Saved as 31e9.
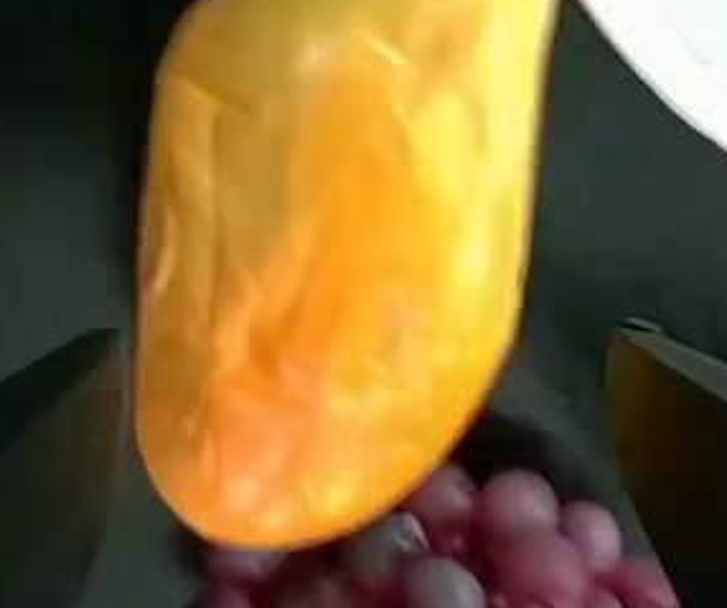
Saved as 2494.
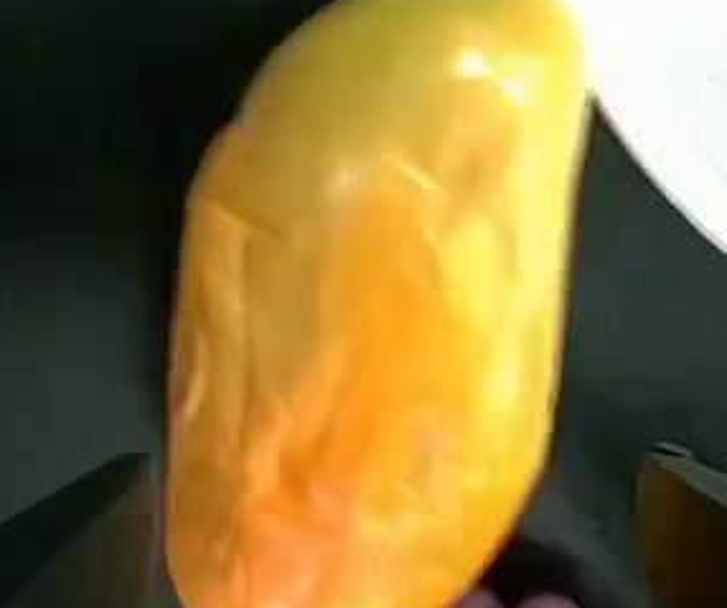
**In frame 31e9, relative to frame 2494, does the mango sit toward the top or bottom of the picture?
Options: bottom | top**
top

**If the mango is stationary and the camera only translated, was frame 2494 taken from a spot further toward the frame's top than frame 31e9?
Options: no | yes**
yes

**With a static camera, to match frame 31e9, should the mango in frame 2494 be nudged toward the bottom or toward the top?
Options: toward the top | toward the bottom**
toward the top

